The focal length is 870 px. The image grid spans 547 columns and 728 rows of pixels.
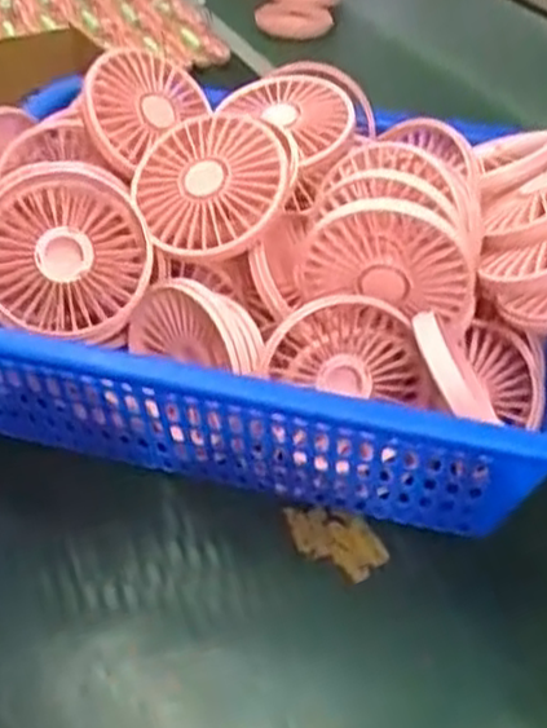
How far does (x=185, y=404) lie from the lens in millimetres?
415

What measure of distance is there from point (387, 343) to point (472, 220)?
0.08 meters

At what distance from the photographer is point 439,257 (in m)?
0.43

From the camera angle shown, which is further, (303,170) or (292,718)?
(303,170)

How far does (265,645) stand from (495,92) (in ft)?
3.25

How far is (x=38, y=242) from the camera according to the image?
44.6 cm

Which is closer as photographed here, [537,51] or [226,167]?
[226,167]

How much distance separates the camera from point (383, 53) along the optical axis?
1290 mm

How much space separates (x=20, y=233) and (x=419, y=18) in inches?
39.77

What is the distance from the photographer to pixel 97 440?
0.47 meters

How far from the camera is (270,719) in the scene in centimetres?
38.7

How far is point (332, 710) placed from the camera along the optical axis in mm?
396

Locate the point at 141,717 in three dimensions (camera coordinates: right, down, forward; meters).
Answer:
(-0.058, 0.156, 0.383)

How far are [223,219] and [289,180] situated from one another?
0.138 ft

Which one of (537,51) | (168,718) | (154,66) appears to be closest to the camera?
(168,718)

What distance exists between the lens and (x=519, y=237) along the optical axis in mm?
453

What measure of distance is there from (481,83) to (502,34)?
0.240 ft

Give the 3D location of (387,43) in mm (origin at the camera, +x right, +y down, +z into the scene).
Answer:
(166, -468, 1280)

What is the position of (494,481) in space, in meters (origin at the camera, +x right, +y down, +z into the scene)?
(0.104, 0.055, 0.410)

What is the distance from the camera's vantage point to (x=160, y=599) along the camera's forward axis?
0.48m

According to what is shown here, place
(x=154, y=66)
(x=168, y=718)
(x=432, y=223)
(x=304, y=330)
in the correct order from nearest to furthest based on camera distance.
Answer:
(x=168, y=718) → (x=432, y=223) → (x=304, y=330) → (x=154, y=66)

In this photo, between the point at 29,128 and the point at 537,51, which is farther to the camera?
the point at 537,51

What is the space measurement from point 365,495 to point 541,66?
918mm
